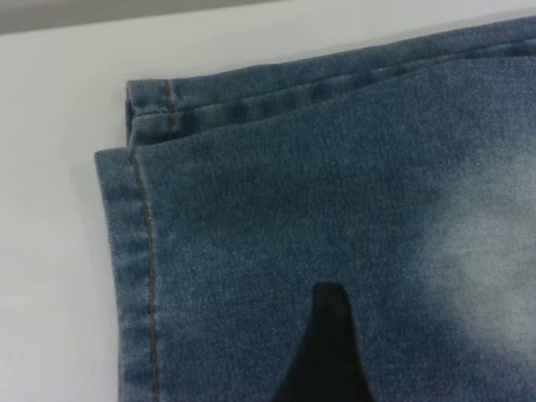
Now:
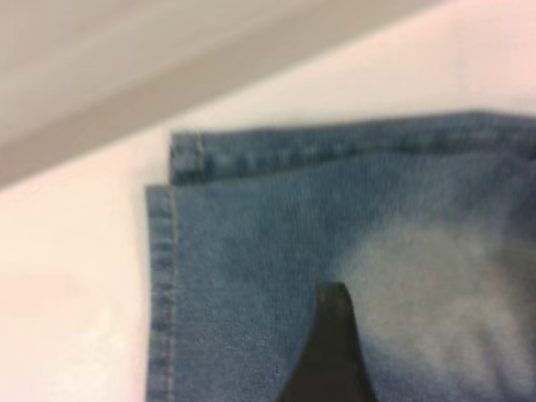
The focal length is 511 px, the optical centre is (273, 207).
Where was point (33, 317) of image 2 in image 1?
out of view
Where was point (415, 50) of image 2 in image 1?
out of view
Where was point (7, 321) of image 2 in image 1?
out of view
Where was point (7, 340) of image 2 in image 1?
out of view
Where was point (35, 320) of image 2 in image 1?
out of view
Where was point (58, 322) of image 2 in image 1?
out of view
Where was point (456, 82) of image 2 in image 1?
out of view
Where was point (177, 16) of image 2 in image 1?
out of view
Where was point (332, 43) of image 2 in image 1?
out of view
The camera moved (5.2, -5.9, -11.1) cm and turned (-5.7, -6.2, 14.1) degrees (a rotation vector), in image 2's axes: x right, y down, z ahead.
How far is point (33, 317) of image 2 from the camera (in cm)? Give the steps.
Match in image 1: out of view, so can't triangulate
Depth by eye ≈ 35.2 cm
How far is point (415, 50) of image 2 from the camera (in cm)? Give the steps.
Match in image 1: out of view, so can't triangulate
Depth by eye ≈ 31.8 cm
